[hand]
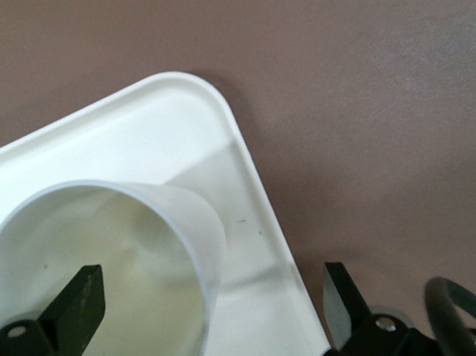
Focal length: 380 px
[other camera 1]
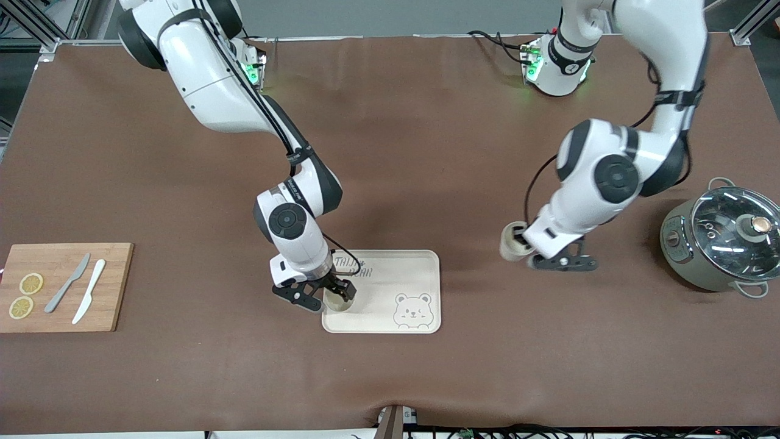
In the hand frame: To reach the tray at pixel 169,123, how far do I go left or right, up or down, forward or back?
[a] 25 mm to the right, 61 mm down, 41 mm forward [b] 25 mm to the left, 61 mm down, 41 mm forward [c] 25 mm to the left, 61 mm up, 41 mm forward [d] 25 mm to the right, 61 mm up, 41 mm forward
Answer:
c
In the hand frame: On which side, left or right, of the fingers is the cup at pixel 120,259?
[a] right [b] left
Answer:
b
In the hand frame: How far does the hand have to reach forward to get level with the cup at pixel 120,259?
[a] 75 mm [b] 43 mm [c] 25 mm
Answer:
c
